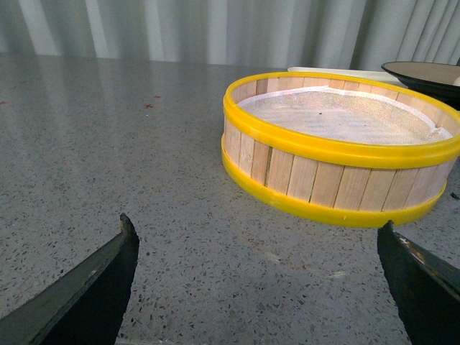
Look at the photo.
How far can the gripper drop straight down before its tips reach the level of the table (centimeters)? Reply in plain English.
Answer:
The drop is 7.1 centimetres.
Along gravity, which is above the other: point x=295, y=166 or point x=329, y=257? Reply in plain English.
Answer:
It's point x=295, y=166.
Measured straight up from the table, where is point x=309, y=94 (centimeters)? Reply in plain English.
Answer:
It's 4.1 centimetres up.
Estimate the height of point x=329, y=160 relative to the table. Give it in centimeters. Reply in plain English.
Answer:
Its height is 5.3 centimetres.
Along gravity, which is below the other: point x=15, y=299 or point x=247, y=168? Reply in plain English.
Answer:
It's point x=15, y=299.
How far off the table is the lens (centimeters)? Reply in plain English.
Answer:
The camera is at 14.2 centimetres.
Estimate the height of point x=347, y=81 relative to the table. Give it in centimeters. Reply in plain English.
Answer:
It's 6.0 centimetres up.
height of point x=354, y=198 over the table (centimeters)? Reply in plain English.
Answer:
It's 2.5 centimetres up.
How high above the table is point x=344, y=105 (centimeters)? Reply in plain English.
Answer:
Its height is 3.4 centimetres.
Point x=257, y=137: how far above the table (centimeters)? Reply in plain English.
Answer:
Its height is 5.4 centimetres.
